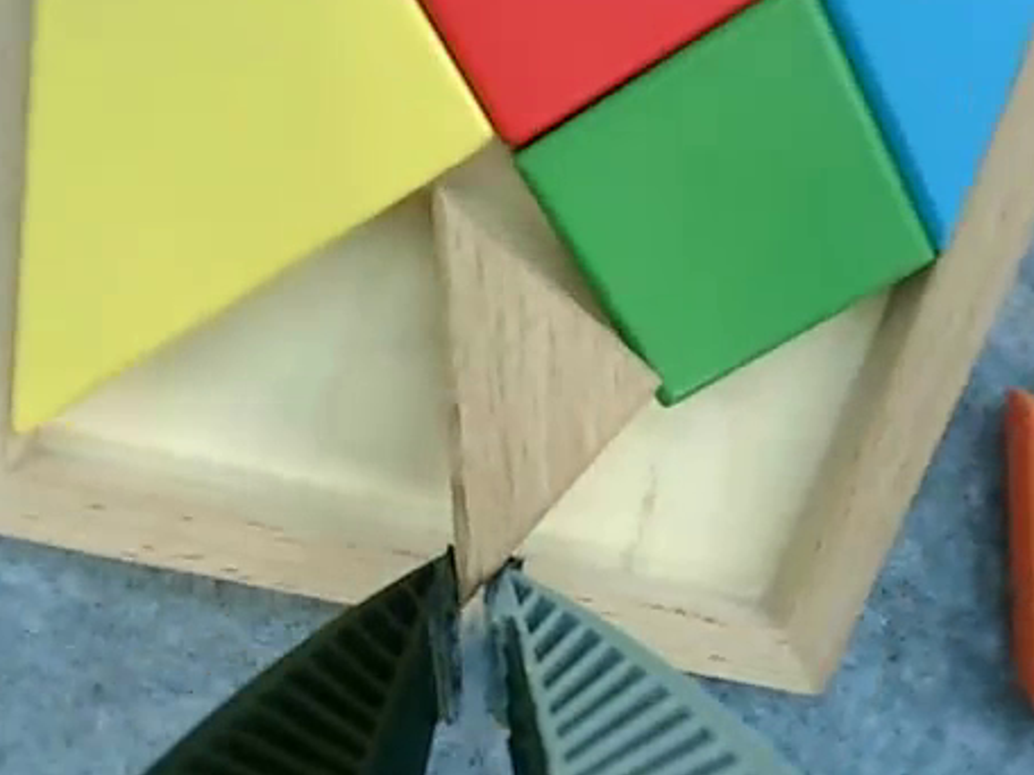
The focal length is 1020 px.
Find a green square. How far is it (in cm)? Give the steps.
Location: (729, 189)
Endpoints: (592, 286), (874, 113)
Size in the image = sqrt((874 - 592)^2 + (286 - 113)^2) = 331 px
True size: about 3.5 cm
Depth = focal length * true size / size in the image = 1020 * 3.5 / 331 = 10.8 cm
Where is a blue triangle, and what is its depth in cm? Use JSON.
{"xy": [967, 10], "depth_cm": 10.8}
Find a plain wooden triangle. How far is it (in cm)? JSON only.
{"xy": [534, 359], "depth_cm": 11.9}
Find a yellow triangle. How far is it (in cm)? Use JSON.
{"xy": [205, 103], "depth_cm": 11.0}
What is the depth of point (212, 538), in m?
0.14
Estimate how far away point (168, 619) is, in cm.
14.2
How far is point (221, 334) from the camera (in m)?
0.13
